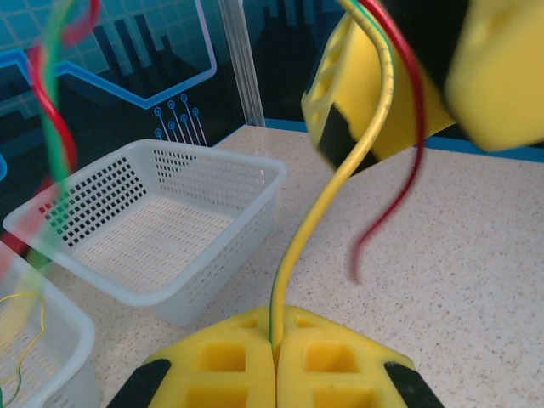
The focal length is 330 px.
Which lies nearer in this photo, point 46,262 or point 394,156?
point 46,262

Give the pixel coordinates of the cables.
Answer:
(336, 185)

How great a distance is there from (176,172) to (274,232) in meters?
0.215

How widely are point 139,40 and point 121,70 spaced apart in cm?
7.0

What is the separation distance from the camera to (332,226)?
0.488 metres

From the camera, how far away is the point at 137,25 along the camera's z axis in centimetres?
59.9

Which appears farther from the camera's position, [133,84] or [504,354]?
[133,84]

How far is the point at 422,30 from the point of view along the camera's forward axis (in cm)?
11.4

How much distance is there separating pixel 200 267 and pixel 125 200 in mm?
348

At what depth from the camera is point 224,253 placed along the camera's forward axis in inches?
15.12

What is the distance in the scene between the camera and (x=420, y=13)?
4.47 inches

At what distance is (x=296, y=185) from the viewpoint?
593 mm

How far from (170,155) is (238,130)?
0.970ft

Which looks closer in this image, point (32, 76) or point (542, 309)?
point (542, 309)

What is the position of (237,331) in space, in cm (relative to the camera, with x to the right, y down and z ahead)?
(-0.8, 2.9, 7.5)

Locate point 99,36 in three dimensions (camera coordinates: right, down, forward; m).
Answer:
(-0.291, -0.280, 0.551)

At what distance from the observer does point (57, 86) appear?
0.517 m

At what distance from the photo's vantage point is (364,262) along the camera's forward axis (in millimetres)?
424
